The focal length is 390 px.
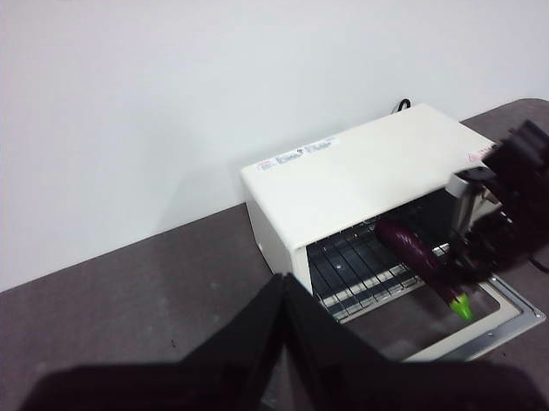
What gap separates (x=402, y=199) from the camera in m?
0.52

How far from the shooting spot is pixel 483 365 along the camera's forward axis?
5.5 cm

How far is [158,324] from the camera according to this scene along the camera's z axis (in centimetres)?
68.9

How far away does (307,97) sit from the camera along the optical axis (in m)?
0.82

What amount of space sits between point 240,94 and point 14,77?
36.2cm

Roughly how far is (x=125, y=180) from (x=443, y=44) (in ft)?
2.40

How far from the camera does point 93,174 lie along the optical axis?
745 millimetres

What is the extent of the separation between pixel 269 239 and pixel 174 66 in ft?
1.13

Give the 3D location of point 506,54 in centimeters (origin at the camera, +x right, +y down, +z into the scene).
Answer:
(56.0, -36.5, 94.9)

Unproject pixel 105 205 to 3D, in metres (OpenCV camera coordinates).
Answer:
(-0.333, 0.001, 0.792)

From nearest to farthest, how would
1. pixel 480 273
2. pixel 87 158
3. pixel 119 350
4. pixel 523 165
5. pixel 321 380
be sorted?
pixel 321 380, pixel 523 165, pixel 480 273, pixel 119 350, pixel 87 158

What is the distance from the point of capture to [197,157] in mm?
803

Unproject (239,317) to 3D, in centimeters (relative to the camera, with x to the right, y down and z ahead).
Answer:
(-0.9, 2.8, 9.7)

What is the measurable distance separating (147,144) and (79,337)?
14.19 inches

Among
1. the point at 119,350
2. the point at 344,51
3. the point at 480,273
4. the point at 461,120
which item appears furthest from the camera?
the point at 461,120

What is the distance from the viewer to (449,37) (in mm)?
861

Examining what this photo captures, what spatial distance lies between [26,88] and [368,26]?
61.2 centimetres

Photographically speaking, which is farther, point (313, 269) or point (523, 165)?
point (313, 269)

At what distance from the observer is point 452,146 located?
23.50 inches

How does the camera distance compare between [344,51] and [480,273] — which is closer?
[480,273]

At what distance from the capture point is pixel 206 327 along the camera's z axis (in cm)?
66.7

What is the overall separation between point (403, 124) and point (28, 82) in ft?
1.98

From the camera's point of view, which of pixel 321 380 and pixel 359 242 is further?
pixel 359 242
